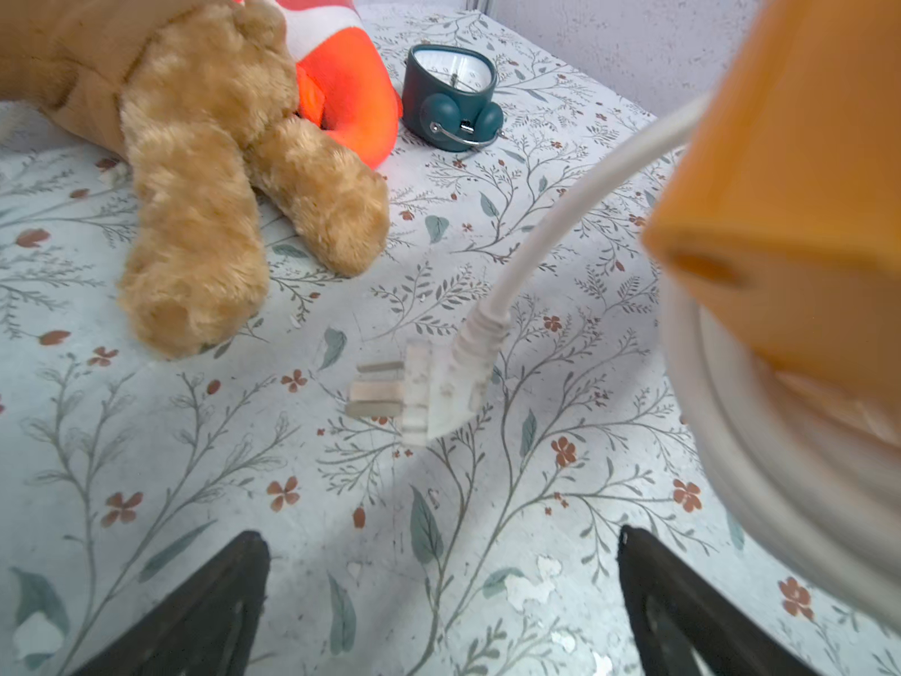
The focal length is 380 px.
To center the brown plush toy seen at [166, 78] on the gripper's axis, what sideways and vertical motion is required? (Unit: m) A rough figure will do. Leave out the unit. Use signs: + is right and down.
(-0.13, -0.11)

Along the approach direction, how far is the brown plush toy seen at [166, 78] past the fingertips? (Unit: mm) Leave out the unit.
145

